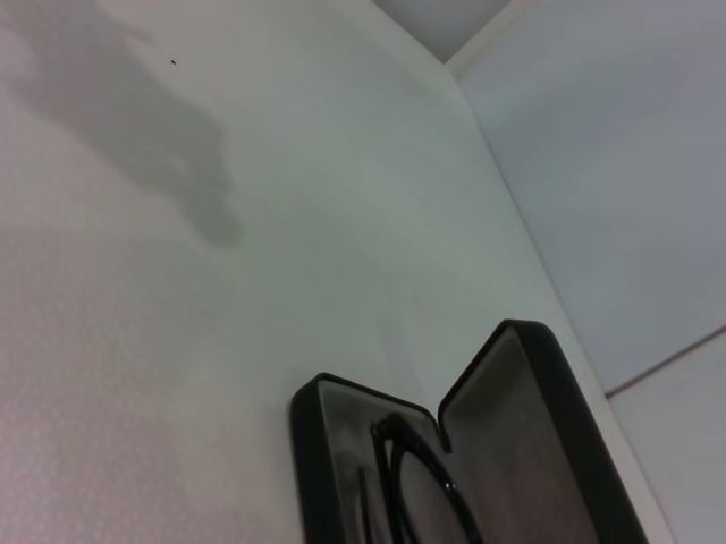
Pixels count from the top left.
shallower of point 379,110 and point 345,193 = Point 345,193.
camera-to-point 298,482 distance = 8.2 inches.
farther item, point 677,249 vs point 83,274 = Point 677,249.
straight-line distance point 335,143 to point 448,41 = 13.2 inches.
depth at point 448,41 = 25.8 inches.
